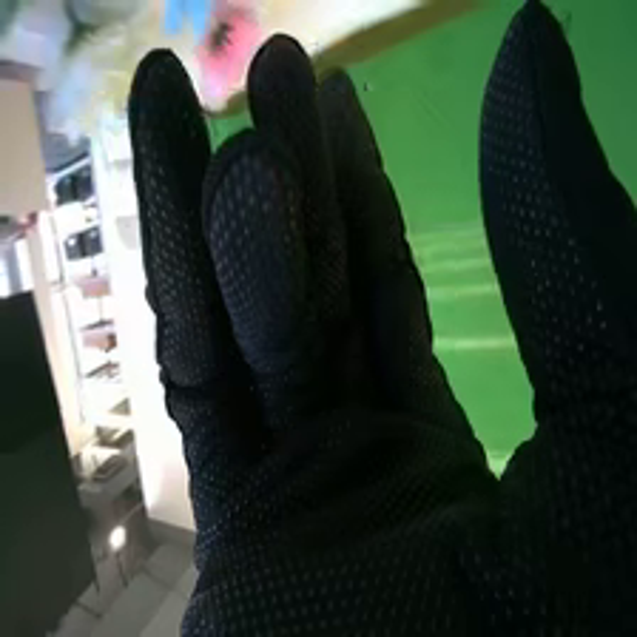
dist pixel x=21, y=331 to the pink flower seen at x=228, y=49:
63.9 cm
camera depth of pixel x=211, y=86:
21.2 cm
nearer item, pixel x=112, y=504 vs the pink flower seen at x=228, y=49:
The pink flower seen at x=228, y=49
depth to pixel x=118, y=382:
458.9 cm
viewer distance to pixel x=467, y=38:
54.3 cm
